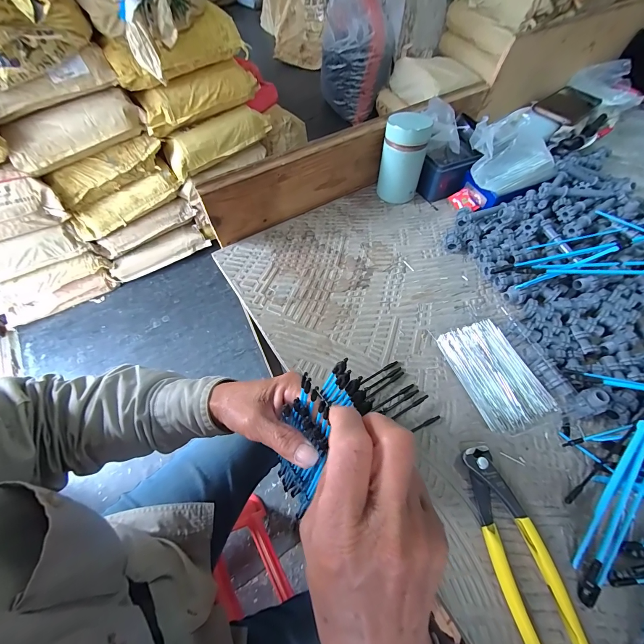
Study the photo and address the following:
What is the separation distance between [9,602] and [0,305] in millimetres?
1402

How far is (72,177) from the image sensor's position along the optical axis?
1047mm

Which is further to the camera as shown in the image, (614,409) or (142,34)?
(142,34)

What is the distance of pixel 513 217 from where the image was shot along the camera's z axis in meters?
0.454

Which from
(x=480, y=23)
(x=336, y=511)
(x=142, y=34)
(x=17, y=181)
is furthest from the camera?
(x=480, y=23)

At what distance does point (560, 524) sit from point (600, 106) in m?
0.746

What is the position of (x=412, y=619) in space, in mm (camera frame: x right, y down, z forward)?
(42, 139, 148)

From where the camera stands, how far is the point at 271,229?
49.2cm

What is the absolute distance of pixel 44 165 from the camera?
0.972 m

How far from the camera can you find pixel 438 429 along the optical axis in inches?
12.96

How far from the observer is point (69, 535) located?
0.704 ft

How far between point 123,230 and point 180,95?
52.8 centimetres

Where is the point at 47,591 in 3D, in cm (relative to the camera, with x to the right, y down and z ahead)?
(-16.4, 16.1, 18.9)

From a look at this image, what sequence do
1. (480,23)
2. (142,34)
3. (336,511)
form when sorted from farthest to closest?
(480,23)
(142,34)
(336,511)

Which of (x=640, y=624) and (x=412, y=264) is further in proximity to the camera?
(x=412, y=264)

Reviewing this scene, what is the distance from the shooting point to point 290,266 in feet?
1.490

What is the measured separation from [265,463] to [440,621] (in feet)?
1.845

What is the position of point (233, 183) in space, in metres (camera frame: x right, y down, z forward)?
(-0.115, -0.179, 0.412)

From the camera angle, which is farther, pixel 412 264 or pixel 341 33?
pixel 341 33

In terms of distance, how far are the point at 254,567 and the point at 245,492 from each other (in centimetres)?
50.5

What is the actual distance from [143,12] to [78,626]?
1265mm

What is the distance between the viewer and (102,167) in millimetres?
1084

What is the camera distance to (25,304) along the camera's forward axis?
1185 millimetres
